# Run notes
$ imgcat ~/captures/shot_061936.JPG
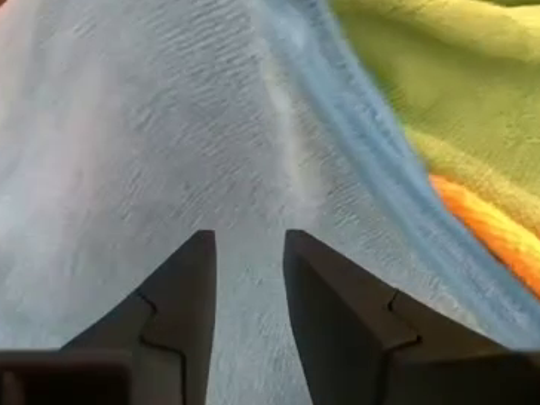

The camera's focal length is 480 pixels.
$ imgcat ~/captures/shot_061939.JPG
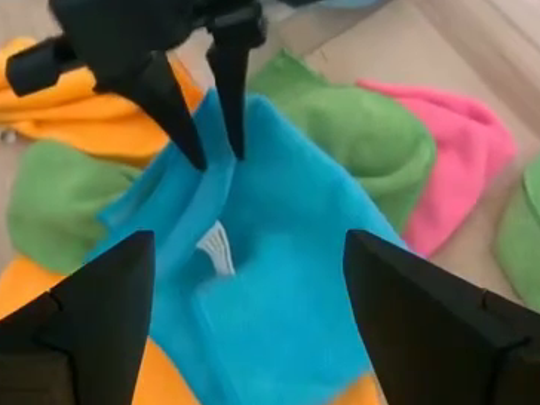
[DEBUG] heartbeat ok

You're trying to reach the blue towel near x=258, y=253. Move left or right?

right

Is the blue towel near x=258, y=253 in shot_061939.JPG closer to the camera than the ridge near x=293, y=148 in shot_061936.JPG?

no

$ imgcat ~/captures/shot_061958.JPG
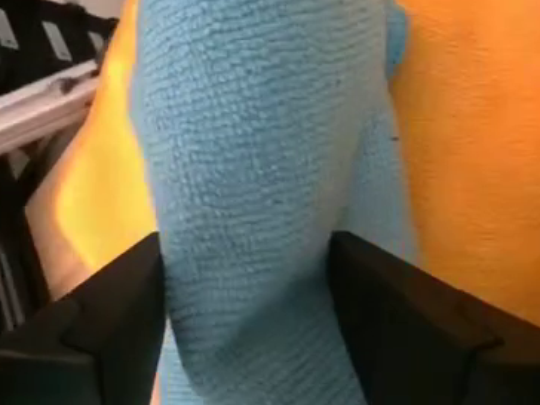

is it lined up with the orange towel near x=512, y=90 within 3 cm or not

no

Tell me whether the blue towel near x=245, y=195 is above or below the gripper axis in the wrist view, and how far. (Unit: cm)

up 1.9 cm

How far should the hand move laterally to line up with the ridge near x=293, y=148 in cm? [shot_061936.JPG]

right 1.4 cm

